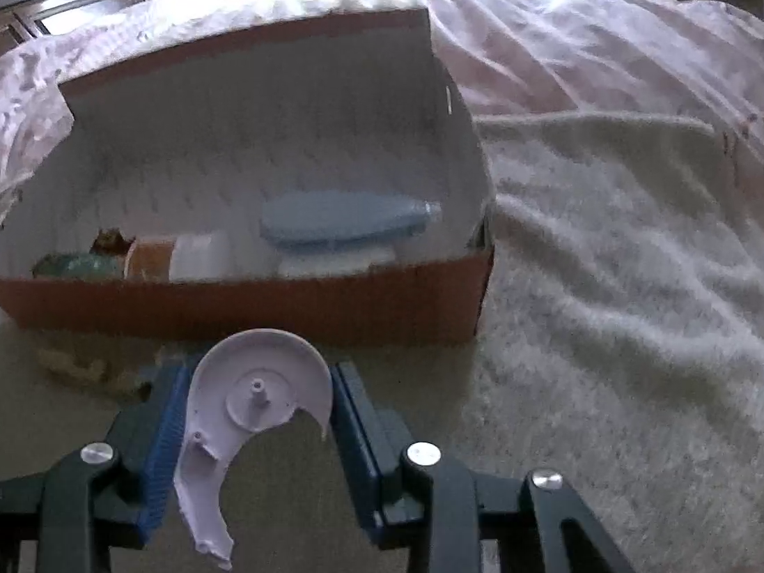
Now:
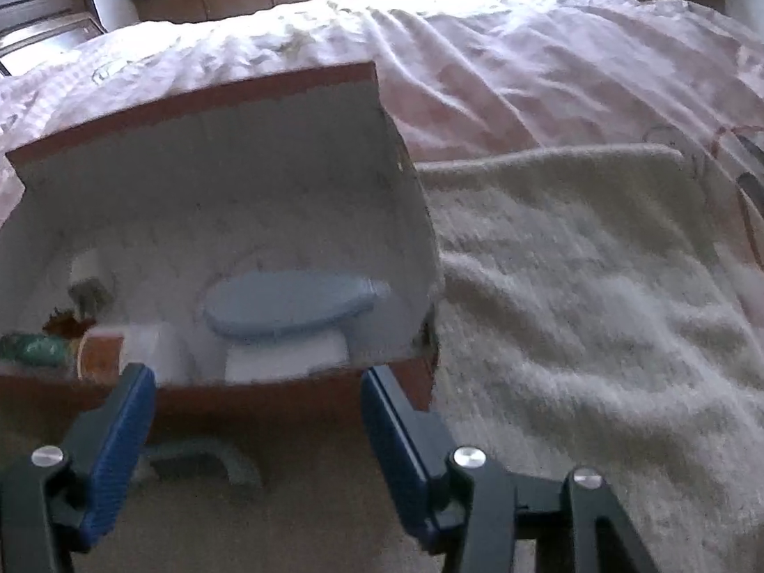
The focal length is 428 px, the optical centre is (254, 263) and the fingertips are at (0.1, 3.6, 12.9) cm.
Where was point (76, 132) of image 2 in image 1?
[129, 64]
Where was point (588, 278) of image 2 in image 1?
[626, 227]
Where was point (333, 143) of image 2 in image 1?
[386, 85]
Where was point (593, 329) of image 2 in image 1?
[632, 273]
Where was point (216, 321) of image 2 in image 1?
[269, 229]
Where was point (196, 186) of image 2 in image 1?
[247, 122]
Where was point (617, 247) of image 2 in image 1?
[652, 205]
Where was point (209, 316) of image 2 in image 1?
[262, 225]
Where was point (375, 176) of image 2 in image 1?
[423, 120]
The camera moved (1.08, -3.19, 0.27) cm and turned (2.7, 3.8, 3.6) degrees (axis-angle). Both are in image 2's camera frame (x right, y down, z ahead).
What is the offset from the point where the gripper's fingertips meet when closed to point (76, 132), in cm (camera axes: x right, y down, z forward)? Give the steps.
Match in image 1: (129, 64)
Lens distortion: too large to triangulate
Depth ≈ 26.9 cm
Right of the camera ≈ -12.4 cm
Down from the camera ≈ -9.1 cm
Offset = (right, down, depth) - fingertips = (-12.4, -9.1, 26.9) - (0.1, 3.6, 12.9) = (-12.5, -12.7, 14.0) cm
Between the fingers? no
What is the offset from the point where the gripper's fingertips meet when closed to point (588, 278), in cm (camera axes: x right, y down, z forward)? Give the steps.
Match in image 1: (626, 227)
Lens distortion: too large to triangulate
Depth ≈ 17.9 cm
Right of the camera ≈ 18.1 cm
Down from the camera ≈ 0.8 cm
Offset = (right, down, depth) - fingertips = (18.1, 0.8, 17.9) - (0.1, 3.6, 12.9) = (18.0, -2.8, 5.0) cm
Between the fingers? no
